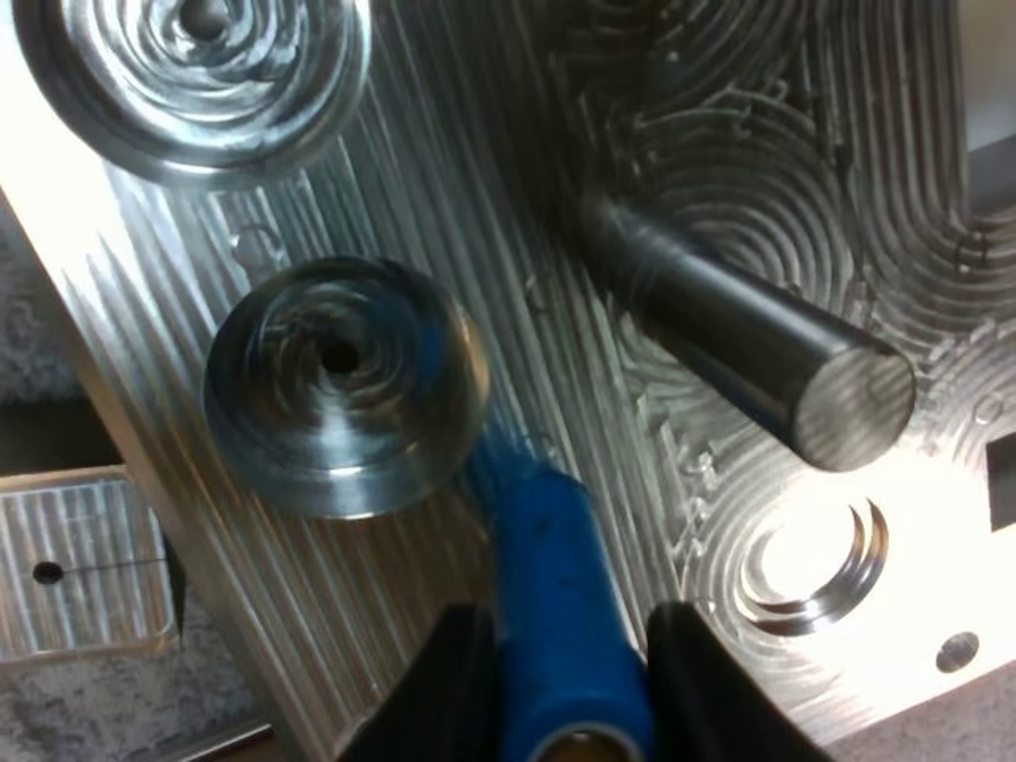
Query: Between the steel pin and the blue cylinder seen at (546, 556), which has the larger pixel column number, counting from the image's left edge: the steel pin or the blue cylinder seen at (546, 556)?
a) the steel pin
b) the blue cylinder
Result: a
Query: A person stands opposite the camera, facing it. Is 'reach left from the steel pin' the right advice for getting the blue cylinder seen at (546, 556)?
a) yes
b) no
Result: b
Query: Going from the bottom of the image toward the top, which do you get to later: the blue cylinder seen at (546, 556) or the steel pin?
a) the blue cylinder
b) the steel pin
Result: b
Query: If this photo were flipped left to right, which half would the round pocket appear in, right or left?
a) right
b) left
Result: a
